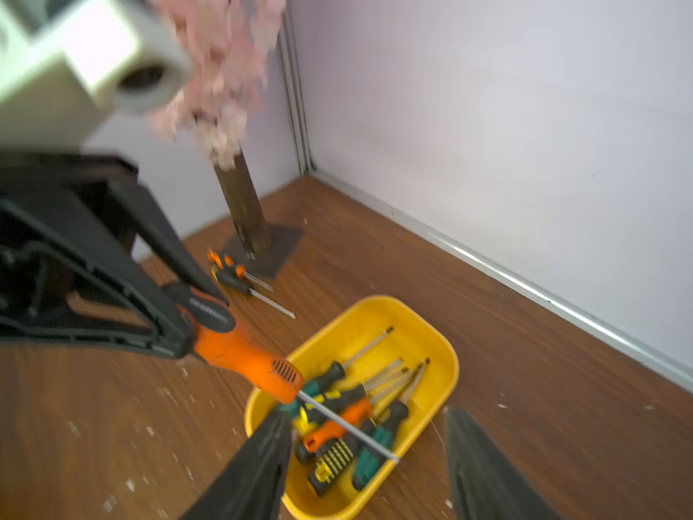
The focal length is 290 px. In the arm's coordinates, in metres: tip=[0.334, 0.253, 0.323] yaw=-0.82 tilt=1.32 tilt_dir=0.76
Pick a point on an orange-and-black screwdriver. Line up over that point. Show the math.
Orange-and-black screwdriver: at (245, 351)
Where the gripper would land: below the picture
Error right in the picture ≈ -0.058 m
Error up in the picture ≈ 0.046 m
Picture right, in the arm's axes = (cos(yaw), sin(yaw)) = (cos(-0.82), sin(-0.82)) = (0.682, -0.731)
Picture up, in the arm's axes = (-sin(yaw), cos(yaw)) = (0.731, 0.682)
Move = error right × picture right + error up × picture up = -0.058 × (0.682, -0.731) + 0.046 × (0.731, 0.682) = (-0.006, 0.074) m
Goal = tip + move = (0.334, 0.253) + (-0.006, 0.074) = (0.328, 0.327) m
Length of the move = √((-0.006)² + 0.074²) = 0.074 m
Lined up already (within 0.02 m)? 0.074 ≥ 0.02, so no
